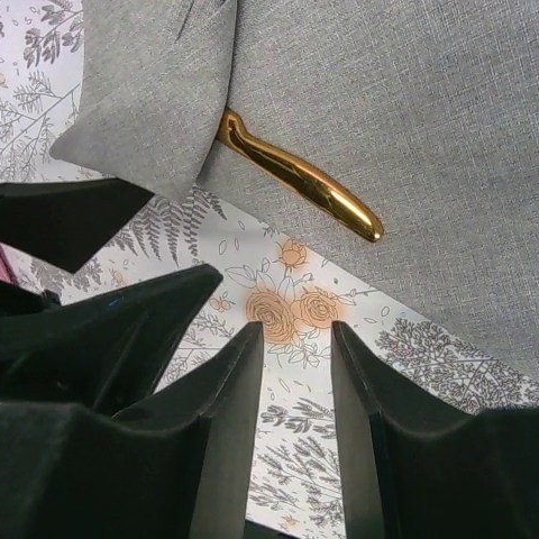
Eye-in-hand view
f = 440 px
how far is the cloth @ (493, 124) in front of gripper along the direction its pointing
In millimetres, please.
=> 88 mm
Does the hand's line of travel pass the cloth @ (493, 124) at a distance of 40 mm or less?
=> nope
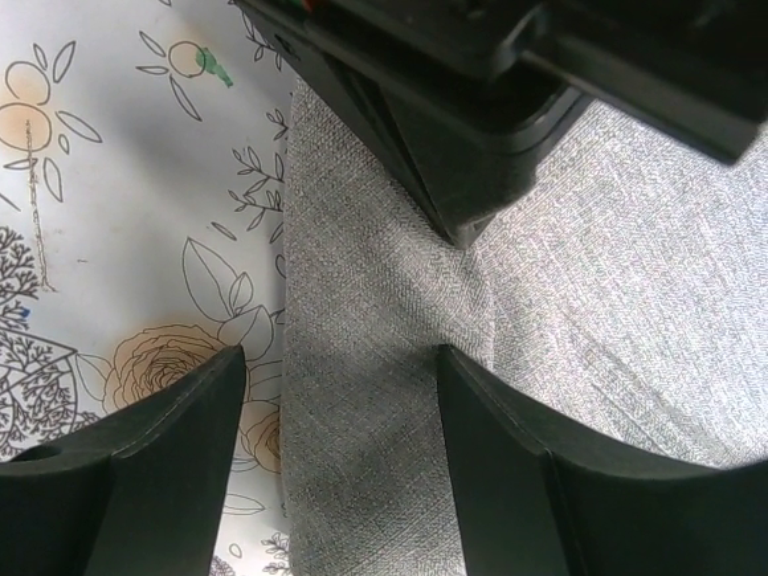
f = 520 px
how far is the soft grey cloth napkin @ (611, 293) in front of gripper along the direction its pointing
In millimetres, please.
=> 27 mm
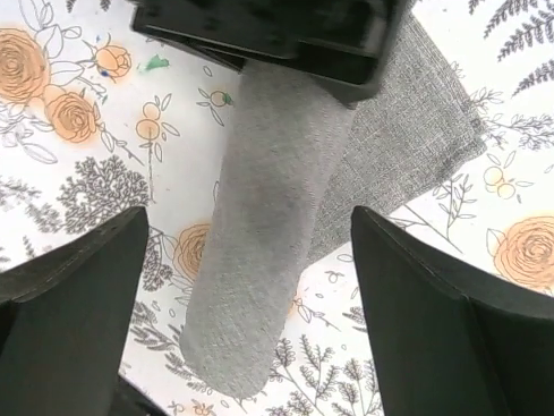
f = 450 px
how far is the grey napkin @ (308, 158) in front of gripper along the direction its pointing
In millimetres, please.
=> 36 mm
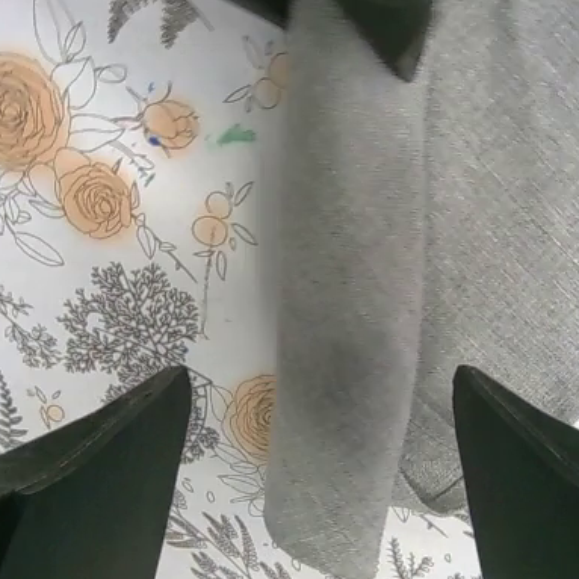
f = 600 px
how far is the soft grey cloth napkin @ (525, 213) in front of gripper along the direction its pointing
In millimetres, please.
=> 74 mm
